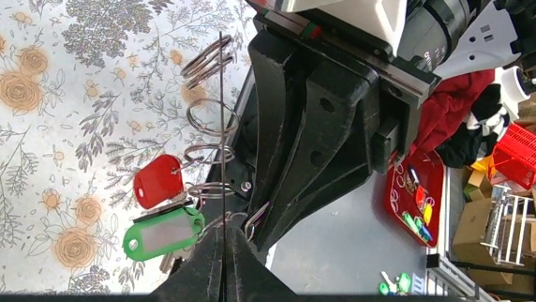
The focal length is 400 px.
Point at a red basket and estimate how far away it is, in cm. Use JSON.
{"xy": [525, 152], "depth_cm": 287.2}
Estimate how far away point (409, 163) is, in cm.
84.2
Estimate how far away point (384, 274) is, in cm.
70.4
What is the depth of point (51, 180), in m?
0.41
